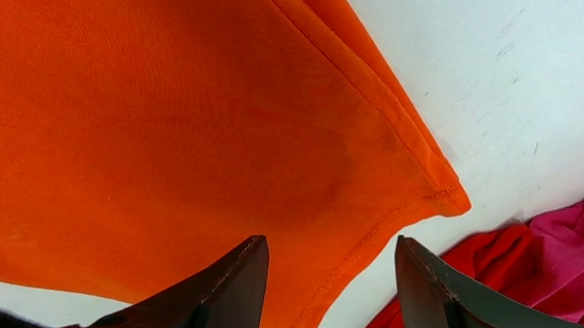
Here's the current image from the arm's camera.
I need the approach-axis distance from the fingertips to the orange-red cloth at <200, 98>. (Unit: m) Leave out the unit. 0.035
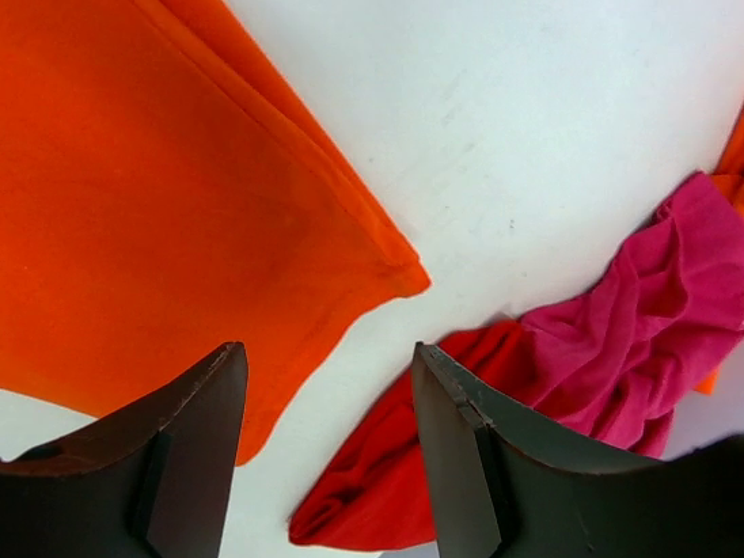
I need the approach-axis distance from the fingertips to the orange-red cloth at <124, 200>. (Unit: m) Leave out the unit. 0.059
